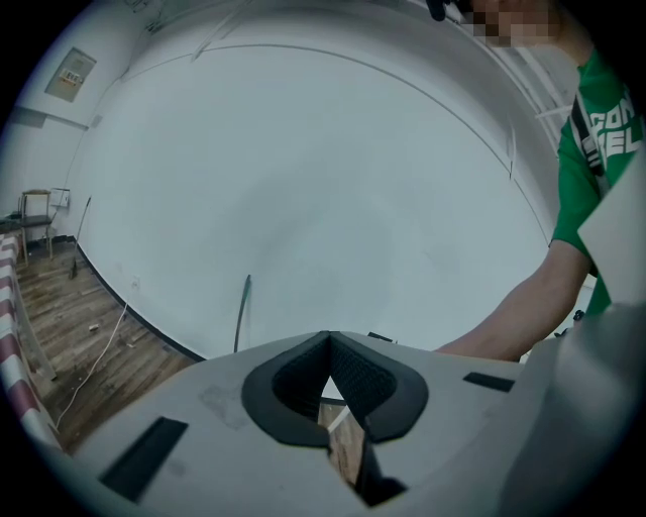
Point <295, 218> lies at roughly 639mm from the camera.
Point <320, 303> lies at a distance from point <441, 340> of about 903mm.
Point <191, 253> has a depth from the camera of 628mm.
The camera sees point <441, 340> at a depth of 823mm.
